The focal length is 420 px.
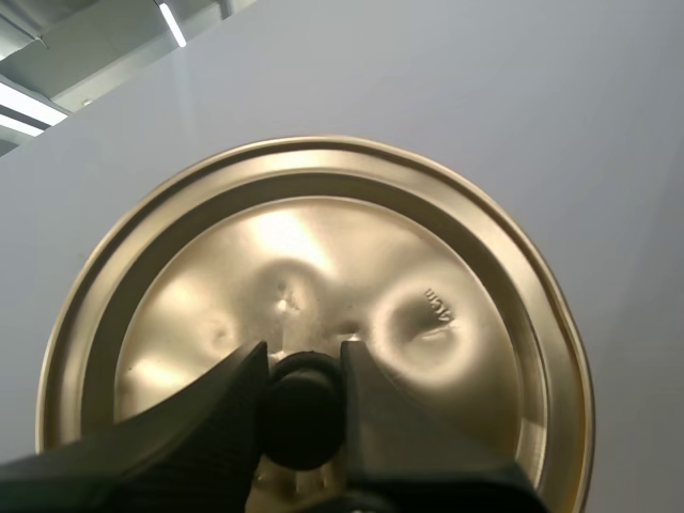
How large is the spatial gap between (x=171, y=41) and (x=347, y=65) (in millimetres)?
1208

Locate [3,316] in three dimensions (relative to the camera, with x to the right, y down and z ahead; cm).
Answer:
(-29.2, 5.2, 34.7)

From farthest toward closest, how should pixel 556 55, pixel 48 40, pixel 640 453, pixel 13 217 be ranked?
pixel 48 40 > pixel 640 453 > pixel 556 55 > pixel 13 217

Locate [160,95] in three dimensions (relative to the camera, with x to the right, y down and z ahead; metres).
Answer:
(-0.167, -0.142, 0.366)

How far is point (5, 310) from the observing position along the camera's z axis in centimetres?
34.8

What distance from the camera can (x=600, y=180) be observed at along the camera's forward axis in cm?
43.3

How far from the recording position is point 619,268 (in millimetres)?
448

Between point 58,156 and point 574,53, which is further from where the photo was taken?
point 574,53

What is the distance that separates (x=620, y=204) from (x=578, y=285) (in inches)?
3.84

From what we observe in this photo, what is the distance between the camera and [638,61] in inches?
16.82

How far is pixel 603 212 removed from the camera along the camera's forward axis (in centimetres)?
43.7

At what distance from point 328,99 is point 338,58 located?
0.131 ft

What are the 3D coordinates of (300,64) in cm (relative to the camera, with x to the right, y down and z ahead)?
(-4.5, -17.6, 38.1)

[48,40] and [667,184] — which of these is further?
[48,40]

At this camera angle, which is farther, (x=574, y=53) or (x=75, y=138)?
(x=574, y=53)

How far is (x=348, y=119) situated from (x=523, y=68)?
7.22 inches

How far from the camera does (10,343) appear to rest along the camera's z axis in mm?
351

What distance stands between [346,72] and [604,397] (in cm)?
44.7

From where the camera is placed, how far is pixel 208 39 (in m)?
0.368

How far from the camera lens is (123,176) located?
362mm

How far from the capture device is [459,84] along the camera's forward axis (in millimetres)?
400

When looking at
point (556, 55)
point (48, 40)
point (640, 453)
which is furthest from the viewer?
point (48, 40)

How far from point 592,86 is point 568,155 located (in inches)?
2.97
